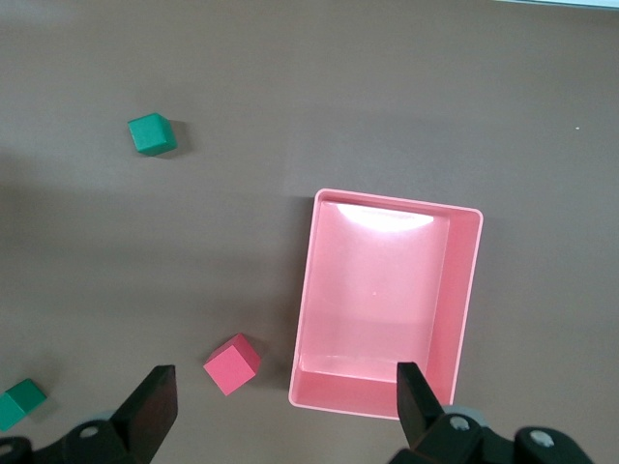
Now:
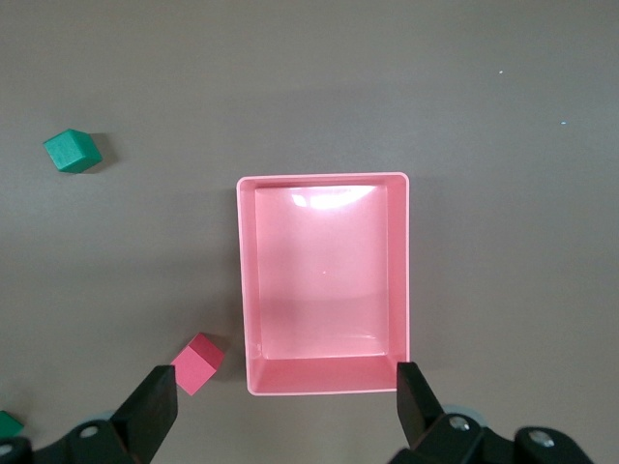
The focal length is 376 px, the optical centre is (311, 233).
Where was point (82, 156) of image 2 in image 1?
[163, 140]
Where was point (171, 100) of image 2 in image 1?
[256, 101]
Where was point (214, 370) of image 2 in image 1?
[253, 374]
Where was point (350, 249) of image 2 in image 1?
[404, 275]
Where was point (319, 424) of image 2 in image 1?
[342, 445]
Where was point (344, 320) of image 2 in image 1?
[386, 344]
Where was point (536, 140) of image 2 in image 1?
[601, 199]
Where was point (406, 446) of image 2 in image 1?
on the gripper
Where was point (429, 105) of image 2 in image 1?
[503, 149]
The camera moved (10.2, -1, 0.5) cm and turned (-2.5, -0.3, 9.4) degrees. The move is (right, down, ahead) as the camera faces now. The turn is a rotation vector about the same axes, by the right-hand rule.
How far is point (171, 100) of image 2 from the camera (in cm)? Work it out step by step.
Match in image 1: (256, 101)
Lens distortion: small
Without the rotation = (256, 101) rotated by (2.5, 0.3, -9.4) degrees = (235, 93)
Shift in x = 235 - 171 = 64 px
Pixels from centre = 235 - 311 = -76 px
Depth = (focal length × move right - pixels from centre × move ahead) / shift = (376 × 10.2 - (-76) × 0.5) / 64 = (3835.2 - (-38)) / 64 = 3873.2 / 64 = 60.5 cm
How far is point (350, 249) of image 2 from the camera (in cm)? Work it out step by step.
Match in image 1: (404, 275)
Lens distortion: small
Without the rotation = (404, 275) rotated by (2.5, 0.3, -9.4) degrees = (410, 243)
Shift in x = 410 - 350 = 60 px
Pixels from centre = 410 - 311 = 99 px
Depth = (focal length × move right - pixels from centre × move ahead) / shift = (376 × 10.2 - 99 × 0.5) / 60 = (3835.2 - 49.5) / 60 = 3785.7 / 60 = 63.1 cm
